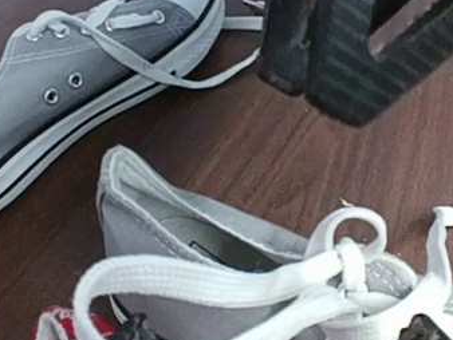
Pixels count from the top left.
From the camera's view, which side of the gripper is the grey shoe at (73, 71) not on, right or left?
right

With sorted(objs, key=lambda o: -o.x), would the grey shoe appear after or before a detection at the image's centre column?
after

